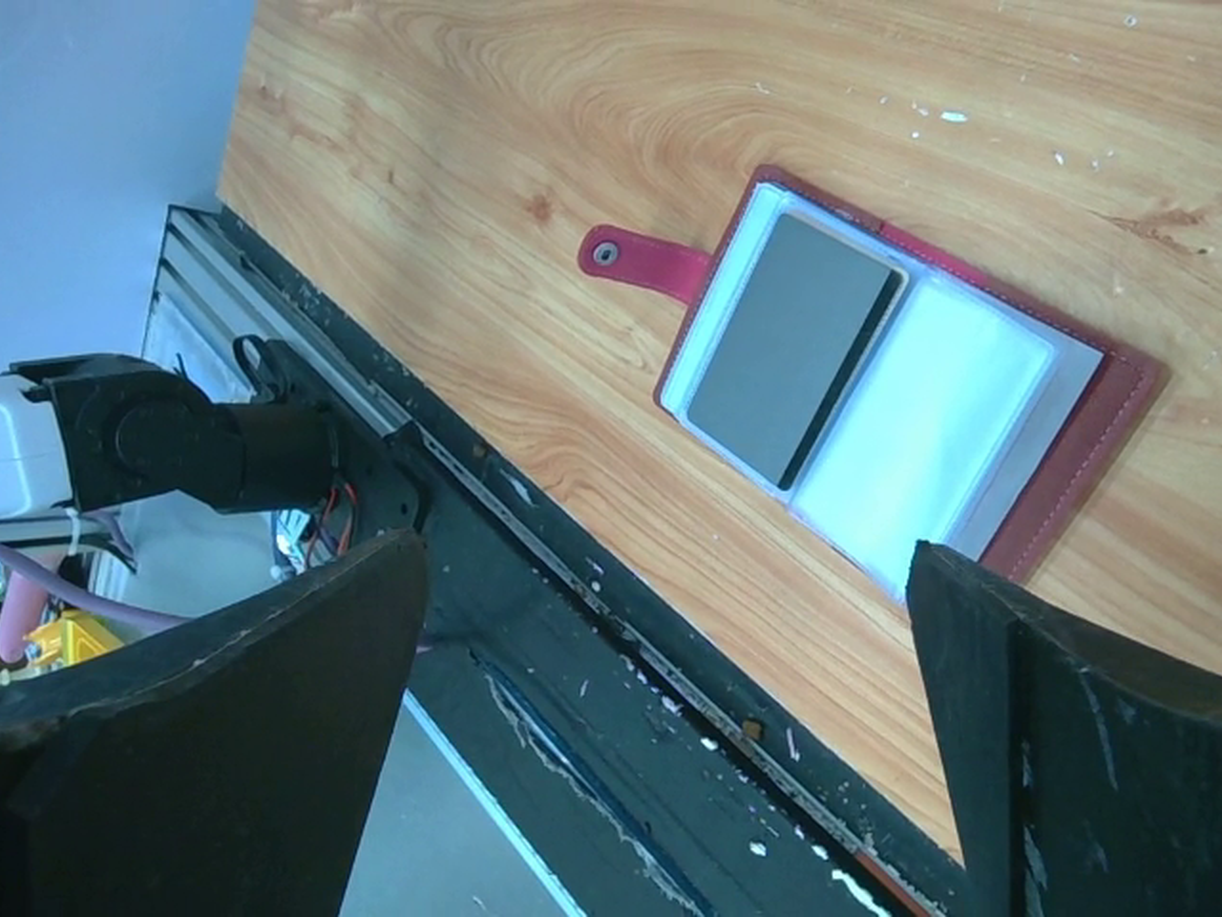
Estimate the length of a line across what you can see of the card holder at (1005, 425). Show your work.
Physical span ≈ 19.0 cm
Edges: (583, 248), (1078, 505)
Span in pixels = √((1078 - 583)² + (505 - 248)²) = 558 px
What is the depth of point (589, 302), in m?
0.367
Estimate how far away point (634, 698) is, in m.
0.355
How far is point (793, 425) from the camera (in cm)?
29.2
